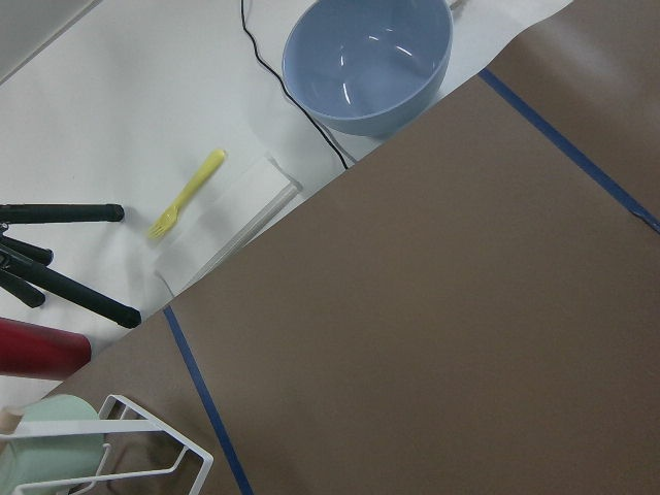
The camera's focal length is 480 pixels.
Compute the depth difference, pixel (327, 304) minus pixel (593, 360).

84 millimeters

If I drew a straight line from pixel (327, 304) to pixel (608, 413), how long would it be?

238 millimeters

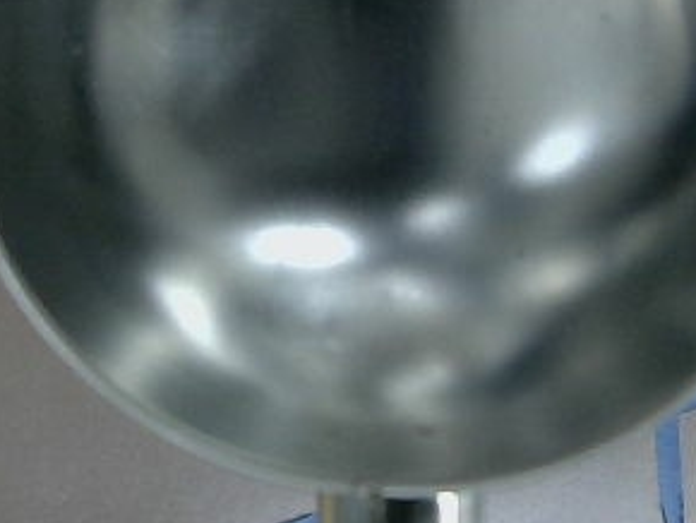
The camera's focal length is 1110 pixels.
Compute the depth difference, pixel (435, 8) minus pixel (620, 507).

-340 millimeters

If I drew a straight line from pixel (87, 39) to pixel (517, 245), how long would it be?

51 millimeters

